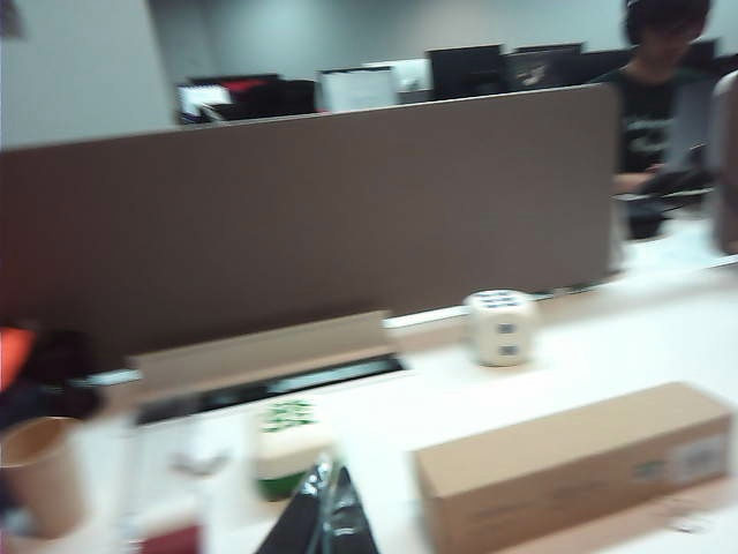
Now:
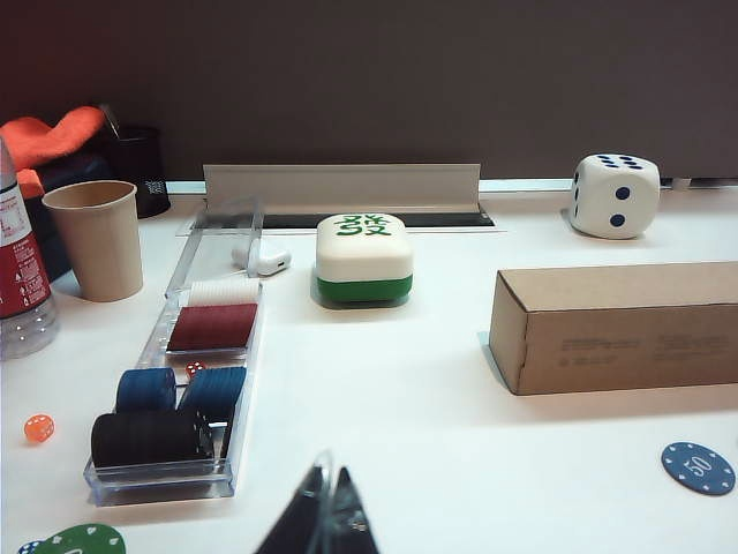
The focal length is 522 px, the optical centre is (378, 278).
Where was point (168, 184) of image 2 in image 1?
[100, 376]
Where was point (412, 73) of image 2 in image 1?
[315, 245]
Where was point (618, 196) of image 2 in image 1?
[504, 331]
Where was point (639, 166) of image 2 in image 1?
[515, 303]
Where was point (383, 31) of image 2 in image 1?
[284, 217]
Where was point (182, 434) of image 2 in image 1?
out of view
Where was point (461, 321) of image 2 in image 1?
[391, 491]
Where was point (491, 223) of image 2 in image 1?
[406, 365]
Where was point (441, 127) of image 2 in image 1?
[348, 283]
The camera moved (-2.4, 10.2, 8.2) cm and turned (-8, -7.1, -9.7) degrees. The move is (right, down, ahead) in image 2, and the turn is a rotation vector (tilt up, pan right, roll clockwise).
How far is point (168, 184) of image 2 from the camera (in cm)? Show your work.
Same point in image 1: (100, 376)
Lens distortion: small
Corrected for the turn = (100, 376) rotated by (8, 7.1, 9.7) degrees = (175, 259)
Shift in y = 259 − 184 = 75 px
Pixels from centre = 259 − 278 = -19 px
Depth = (focal length × move down − pixels from centre × move ahead) / shift = (522 × 10.2 − (-19) × 8.2) / 75 = (5324.4 − (-155.8)) / 75 = 5480.2 / 75 = 73.1 cm
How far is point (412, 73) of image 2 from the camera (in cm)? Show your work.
Same point in image 1: (315, 245)
Lens distortion: small
Corrected for the turn = (315, 245) rotated by (8, 7.1, 9.7) degrees = (392, 167)
Shift in y = 167 − 73 = 94 px
Pixels from centre = 167 − 278 = -111 px
Depth = (focal length × move down − pixels from centre × move ahead) / shift = (522 × 10.2 − (-111) × 8.2) / 94 = (5324.4 − (-910.2)) / 94 = 6234.6 / 94 = 66.3 cm
